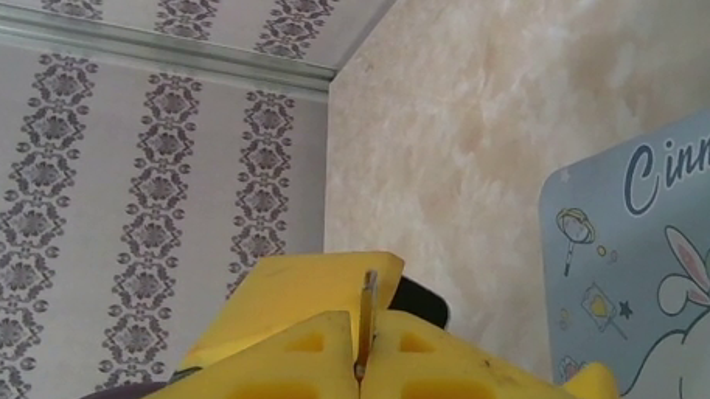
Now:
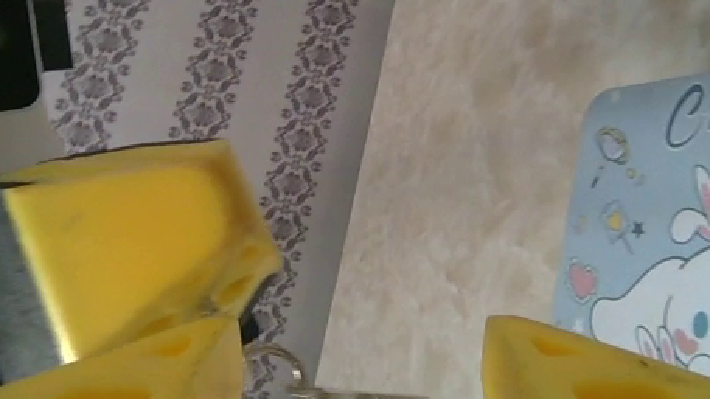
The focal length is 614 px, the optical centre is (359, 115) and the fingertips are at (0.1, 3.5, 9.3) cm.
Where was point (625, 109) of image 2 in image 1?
[578, 186]
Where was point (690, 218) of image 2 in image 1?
[676, 284]
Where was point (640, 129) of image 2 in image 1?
[599, 203]
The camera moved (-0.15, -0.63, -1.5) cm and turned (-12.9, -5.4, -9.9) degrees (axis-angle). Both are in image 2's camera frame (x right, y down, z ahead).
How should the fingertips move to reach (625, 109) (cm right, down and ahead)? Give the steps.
Same point in image 1: (578, 186)
Lens distortion: small
Corrected for the turn = (578, 186) rotated by (12.9, 5.4, 9.9) degrees = (640, 91)
Disparity in y = 91 - 109 = -18 px
Pixels from centre = 91 - 115 = -24 px
Depth = (focal length * move down - pixels from centre * move ahead) / disparity = (614 * (-0.63) - (-24) * (-1.5)) / (-18) = (-386.82 - 36) / (-18) = -422.82 / (-18) = 23.5 cm
Right of the camera = (x - centre x) * depth / focal length = (625 - 359) * 23.5 / 614 = 10.2 cm
Down from the camera = (y - centre y) * depth / focal length = (109 - 115) * 23.5 / 614 = -0.2 cm
From the fingertips = (right, down, depth) - fingertips = (10.2, -0.2, 23.5) - (0.1, 3.5, 9.3) = (10.1, -3.7, 14.2) cm
Between the fingers? no
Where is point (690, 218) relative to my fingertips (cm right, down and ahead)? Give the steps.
Same point in image 1: (676, 284)
Lens distortion: small
Corrected for the turn = (676, 284) rotated by (12.9, 5.4, 9.9) degrees = (713, 204)
Disparity in x = 713 - 690 = 23 px
Pixels from centre = 713 - 359 = 354 px
Depth = (focal length * move right - pixels from centre * move ahead) / disparity = (614 * (-0.15) - 354 * (-1.5)) / 23 = (-92.1 - (-531)) / 23 = 438.9 / 23 = 19.1 cm
Right of the camera = (x - centre x) * depth / focal length = (690 - 359) * 19.1 / 614 = 10.3 cm
Down from the camera = (y - centre y) * depth / focal length = (218 - 115) * 19.1 / 614 = 3.2 cm
From the fingertips = (right, down, depth) - fingertips = (10.3, 3.2, 19.1) - (0.1, 3.5, 9.3) = (10.2, -0.3, 9.8) cm
Between the fingers? no
